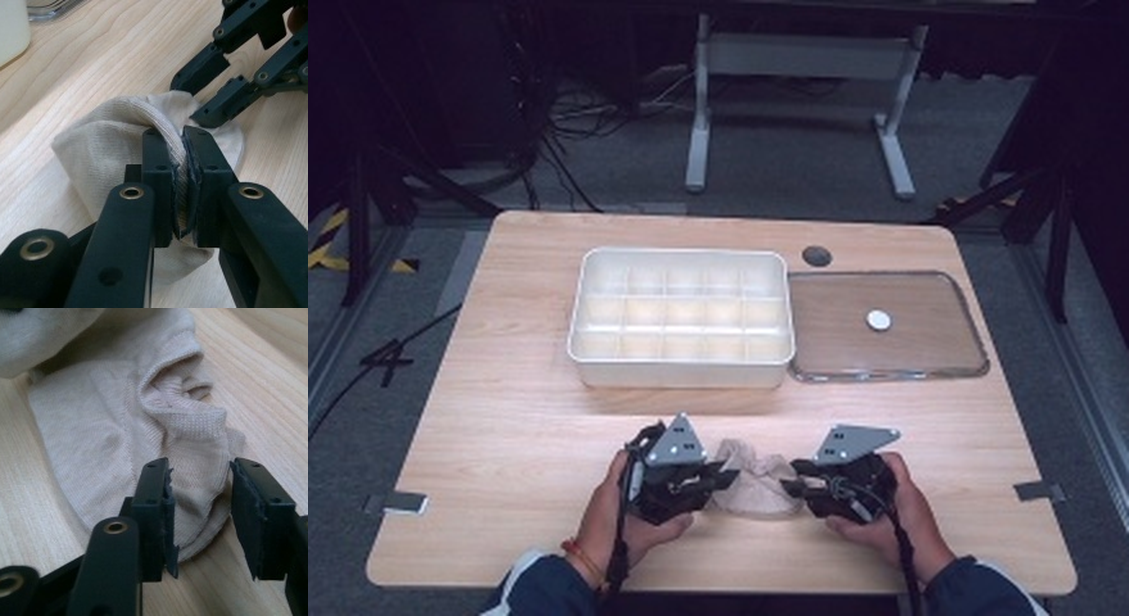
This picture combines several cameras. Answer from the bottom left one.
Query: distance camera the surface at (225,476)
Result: The depth is 3.7 inches.
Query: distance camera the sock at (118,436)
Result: The depth is 4.4 inches.
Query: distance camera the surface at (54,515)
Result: The depth is 4.7 inches.
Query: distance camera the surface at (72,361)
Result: The depth is 5.7 inches.
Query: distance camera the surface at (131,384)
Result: The depth is 5.0 inches.
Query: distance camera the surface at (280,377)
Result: The depth is 5.6 inches.
